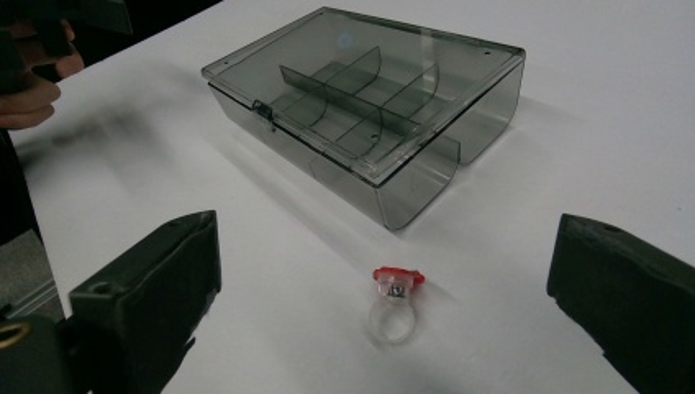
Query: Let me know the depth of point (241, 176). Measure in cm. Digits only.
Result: 25.7
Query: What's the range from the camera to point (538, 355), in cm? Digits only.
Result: 14.1
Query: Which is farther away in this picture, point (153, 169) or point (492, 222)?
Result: point (153, 169)
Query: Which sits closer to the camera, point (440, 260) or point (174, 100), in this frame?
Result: point (440, 260)
